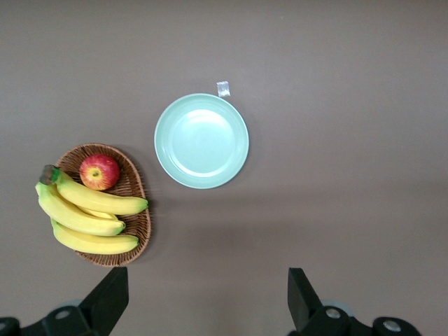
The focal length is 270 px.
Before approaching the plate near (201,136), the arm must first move 44 millimeters to the left and 100 millimeters up.
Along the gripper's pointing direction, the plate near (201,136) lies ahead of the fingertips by 430 millimeters.
